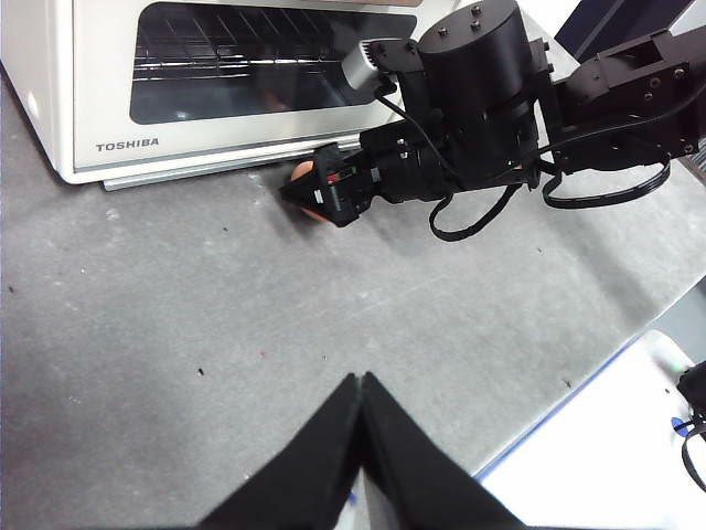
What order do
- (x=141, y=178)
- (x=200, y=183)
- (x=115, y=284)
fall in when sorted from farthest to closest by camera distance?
(x=200, y=183), (x=141, y=178), (x=115, y=284)

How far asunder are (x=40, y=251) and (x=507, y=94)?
313mm

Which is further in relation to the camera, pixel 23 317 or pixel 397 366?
pixel 397 366

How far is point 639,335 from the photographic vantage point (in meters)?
0.545

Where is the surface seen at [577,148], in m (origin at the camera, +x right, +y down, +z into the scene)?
(0.140, -0.076, 0.325)

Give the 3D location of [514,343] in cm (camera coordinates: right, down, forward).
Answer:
(14.0, 7.2, 46.0)

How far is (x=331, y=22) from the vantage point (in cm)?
35.0

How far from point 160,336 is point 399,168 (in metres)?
0.203

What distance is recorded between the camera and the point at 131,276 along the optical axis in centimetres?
34.4

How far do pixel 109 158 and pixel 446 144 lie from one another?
0.746 ft

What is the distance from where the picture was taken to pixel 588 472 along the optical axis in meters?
0.407

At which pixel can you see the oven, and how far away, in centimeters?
(99, 142), 32.2 centimeters

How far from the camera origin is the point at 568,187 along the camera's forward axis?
2.212 ft

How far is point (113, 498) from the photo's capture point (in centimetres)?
26.7

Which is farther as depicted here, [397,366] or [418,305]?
[418,305]

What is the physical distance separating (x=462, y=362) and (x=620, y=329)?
22.3cm

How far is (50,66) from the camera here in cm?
26.9

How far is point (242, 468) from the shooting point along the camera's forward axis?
0.302 meters
